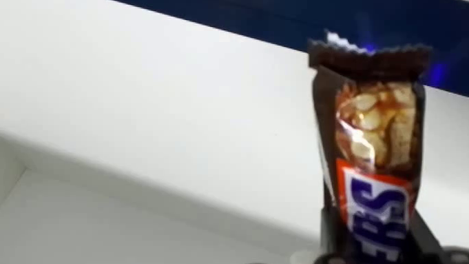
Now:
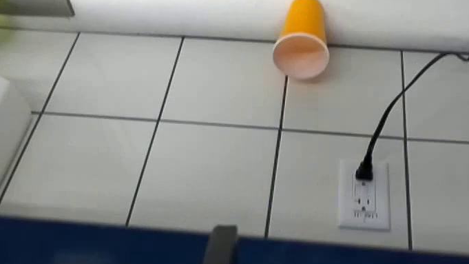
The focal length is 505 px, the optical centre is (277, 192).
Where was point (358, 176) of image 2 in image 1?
hidden
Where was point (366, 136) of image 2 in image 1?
out of view
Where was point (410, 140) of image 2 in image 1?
out of view
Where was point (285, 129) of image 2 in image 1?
hidden
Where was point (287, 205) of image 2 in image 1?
hidden
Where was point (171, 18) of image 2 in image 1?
out of view
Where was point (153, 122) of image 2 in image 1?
out of view
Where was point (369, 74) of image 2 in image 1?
out of view
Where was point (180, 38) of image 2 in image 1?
out of view
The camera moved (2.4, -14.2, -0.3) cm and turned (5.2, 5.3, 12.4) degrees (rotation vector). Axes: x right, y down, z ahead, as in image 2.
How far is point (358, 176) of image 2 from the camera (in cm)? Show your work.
Same point in image 1: hidden, so can't triangulate
Estimated depth ≈ 76.9 cm
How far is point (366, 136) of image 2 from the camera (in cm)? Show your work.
Same point in image 1: out of view, so can't triangulate
Estimated depth ≈ 81.4 cm
